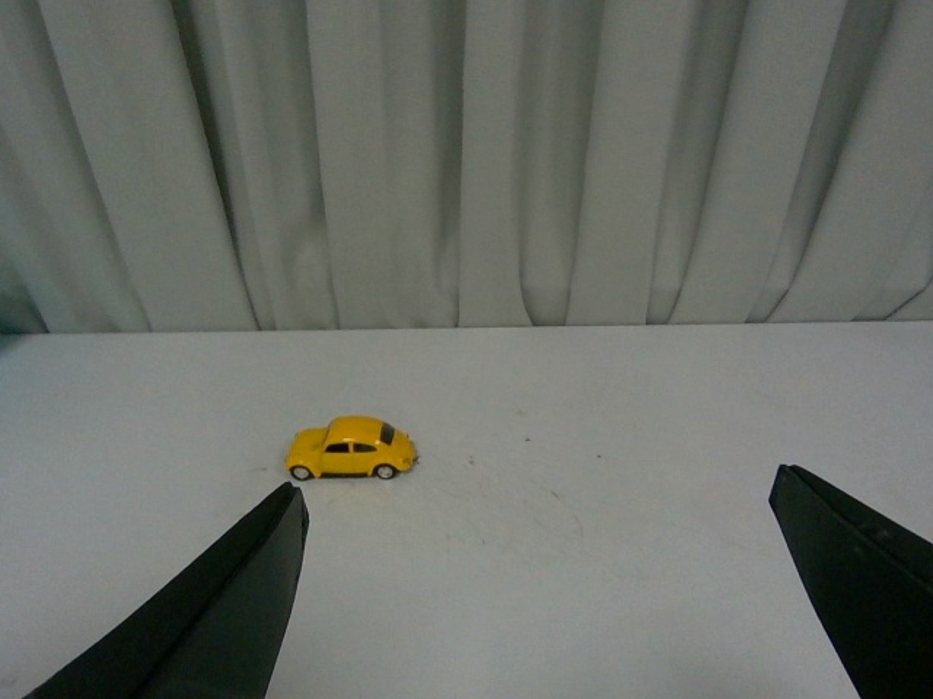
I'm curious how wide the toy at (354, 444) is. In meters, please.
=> 0.045
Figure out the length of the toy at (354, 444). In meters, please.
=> 0.096
